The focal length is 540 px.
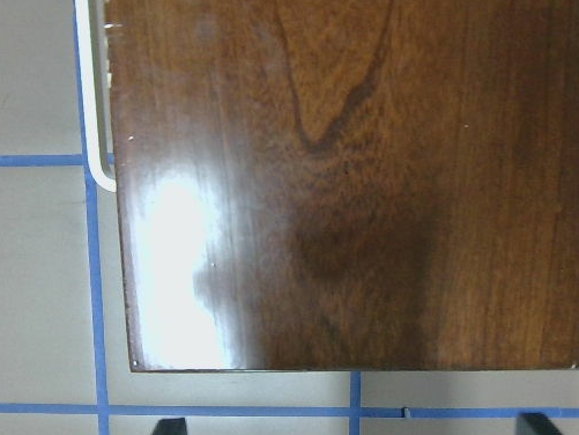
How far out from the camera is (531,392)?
499 millimetres

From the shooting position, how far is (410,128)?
26.3 cm

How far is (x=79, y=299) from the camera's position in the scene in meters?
0.505

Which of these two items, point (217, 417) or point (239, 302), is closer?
point (239, 302)

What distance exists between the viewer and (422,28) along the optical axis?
256 mm

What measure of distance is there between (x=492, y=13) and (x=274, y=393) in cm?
38.5

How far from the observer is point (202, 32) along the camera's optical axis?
261mm

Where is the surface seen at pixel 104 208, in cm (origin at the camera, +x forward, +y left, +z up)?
(49.4, 16.8, 0.8)

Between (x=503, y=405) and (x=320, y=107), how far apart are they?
0.384 m

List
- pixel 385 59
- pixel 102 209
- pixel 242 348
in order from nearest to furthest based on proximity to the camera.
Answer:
pixel 385 59 → pixel 242 348 → pixel 102 209

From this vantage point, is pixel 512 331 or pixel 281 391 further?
pixel 281 391

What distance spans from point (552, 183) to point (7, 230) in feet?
1.501

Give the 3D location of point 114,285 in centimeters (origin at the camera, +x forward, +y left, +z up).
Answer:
(50.2, 16.2, -6.3)

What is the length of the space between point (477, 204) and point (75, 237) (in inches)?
14.69

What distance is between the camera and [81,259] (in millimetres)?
501

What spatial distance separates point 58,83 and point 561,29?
1.329ft

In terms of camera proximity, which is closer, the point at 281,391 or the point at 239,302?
the point at 239,302

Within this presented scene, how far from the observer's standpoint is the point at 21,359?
0.515m

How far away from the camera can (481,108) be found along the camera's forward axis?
26.0 centimetres

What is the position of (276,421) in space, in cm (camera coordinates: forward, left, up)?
(51.2, 1.2, -19.7)

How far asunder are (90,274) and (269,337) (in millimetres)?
283

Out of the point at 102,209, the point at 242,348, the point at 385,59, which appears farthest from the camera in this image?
the point at 102,209

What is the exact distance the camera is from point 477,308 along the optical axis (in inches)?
10.76
